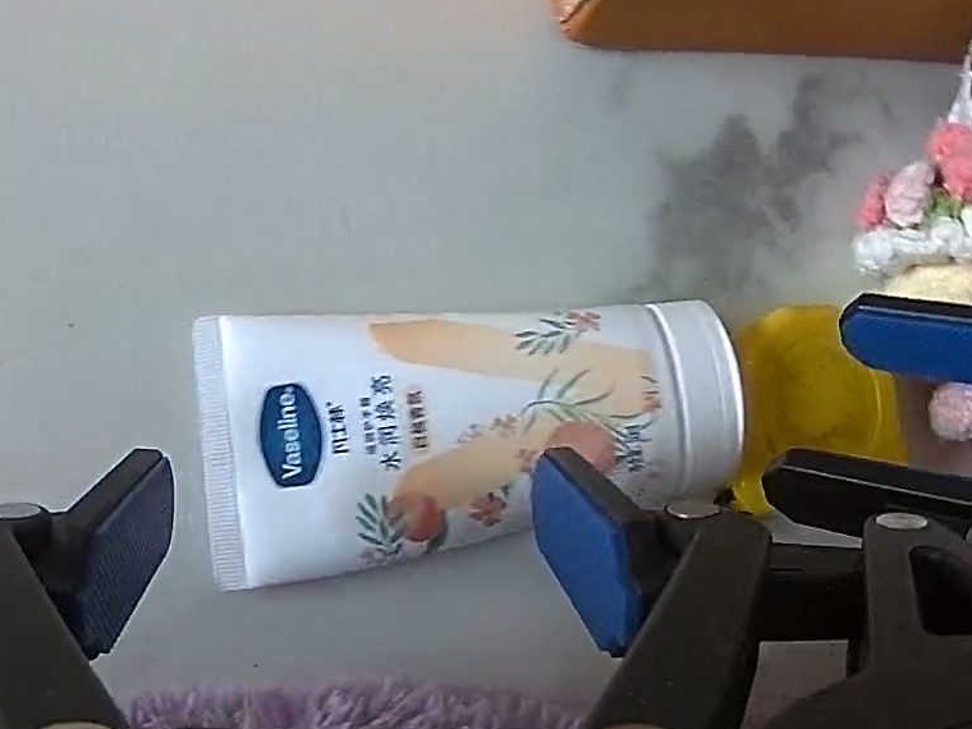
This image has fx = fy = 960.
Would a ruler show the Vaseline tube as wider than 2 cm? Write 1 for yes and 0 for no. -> 1
